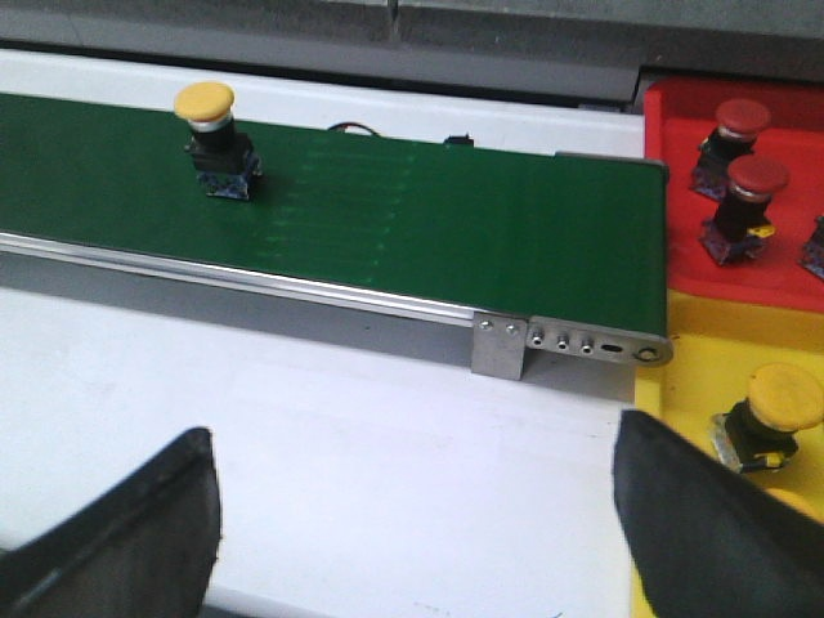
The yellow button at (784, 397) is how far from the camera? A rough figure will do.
0.32 m
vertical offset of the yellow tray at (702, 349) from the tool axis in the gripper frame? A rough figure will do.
down by 0.12 m
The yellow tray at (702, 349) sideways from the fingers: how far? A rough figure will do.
right by 0.19 m
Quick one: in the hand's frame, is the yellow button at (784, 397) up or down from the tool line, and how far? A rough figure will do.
down by 0.09 m
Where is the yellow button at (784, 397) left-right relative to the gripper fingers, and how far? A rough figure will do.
right by 0.19 m
